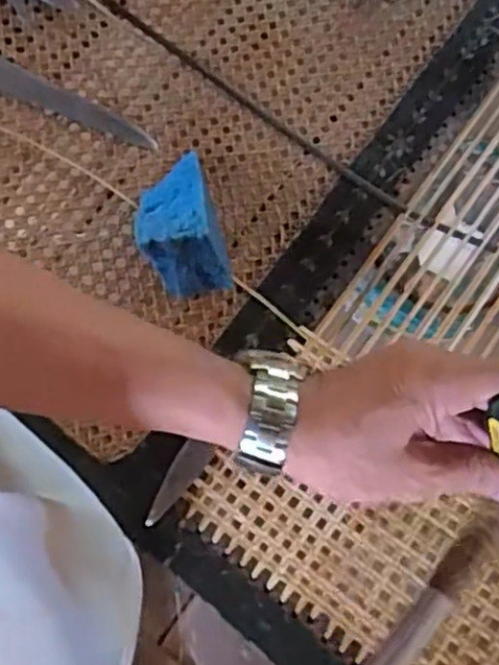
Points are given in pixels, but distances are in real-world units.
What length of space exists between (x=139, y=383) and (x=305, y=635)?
247 mm

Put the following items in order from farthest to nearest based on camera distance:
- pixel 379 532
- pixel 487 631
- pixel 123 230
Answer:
pixel 123 230, pixel 379 532, pixel 487 631

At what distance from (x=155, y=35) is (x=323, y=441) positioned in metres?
0.39

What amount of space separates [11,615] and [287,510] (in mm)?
238

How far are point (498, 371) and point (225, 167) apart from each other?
0.30 meters

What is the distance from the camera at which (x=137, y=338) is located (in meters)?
0.36

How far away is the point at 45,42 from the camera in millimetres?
564

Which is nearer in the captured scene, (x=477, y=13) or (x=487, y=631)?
(x=487, y=631)

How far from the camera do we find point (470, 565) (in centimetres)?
42.0

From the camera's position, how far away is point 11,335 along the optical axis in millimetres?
348

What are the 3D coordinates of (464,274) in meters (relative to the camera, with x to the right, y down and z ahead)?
(0.168, -0.047, 0.559)

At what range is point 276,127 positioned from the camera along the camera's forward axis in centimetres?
58.0

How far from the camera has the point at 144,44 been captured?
57.5 centimetres

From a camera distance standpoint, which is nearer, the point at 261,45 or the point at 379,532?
the point at 379,532

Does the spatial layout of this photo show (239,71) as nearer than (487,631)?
No

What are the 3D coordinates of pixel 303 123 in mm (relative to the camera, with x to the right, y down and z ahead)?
(45, -176, 584)

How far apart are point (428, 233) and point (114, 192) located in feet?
0.83

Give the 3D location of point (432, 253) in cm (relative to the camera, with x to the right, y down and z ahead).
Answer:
(14.5, -6.4, 56.9)

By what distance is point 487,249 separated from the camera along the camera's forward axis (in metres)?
0.56

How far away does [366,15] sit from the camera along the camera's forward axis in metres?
0.59

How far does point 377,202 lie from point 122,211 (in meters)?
0.21

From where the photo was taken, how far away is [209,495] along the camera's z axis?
0.54 meters

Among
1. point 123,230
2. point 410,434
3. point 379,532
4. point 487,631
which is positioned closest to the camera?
point 410,434
